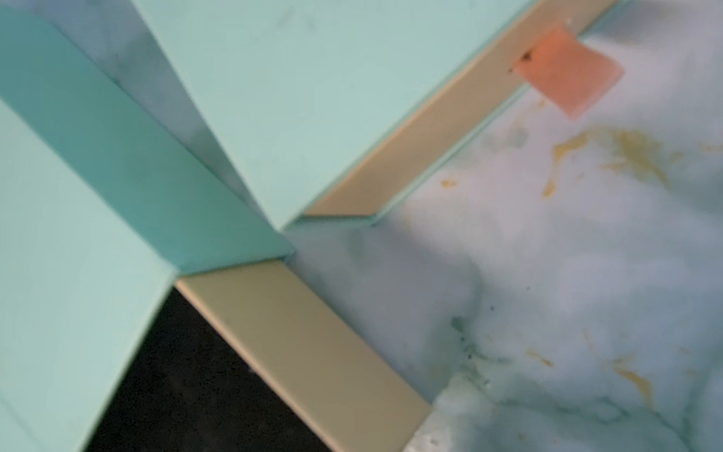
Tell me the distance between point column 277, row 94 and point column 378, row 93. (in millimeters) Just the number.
16
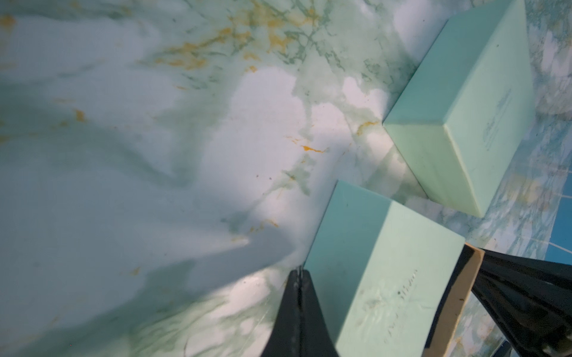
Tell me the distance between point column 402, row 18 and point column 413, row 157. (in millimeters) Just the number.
80
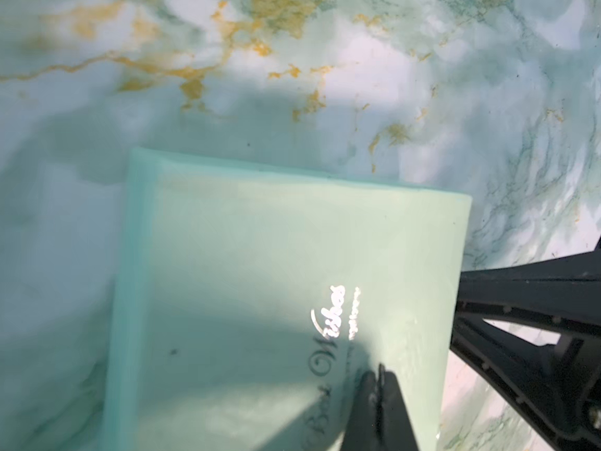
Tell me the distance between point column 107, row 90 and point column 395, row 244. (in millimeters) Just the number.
80
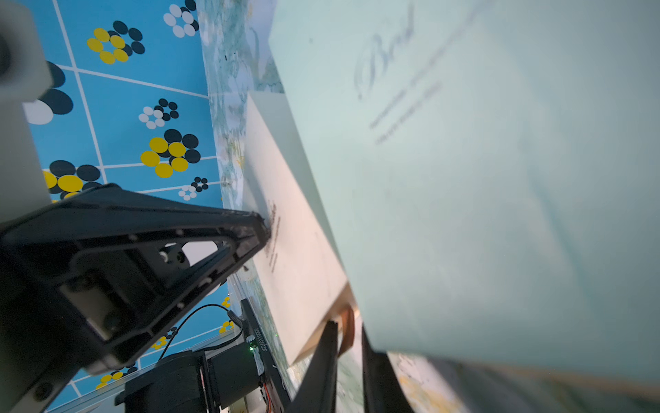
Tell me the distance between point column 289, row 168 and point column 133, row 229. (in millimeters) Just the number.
70
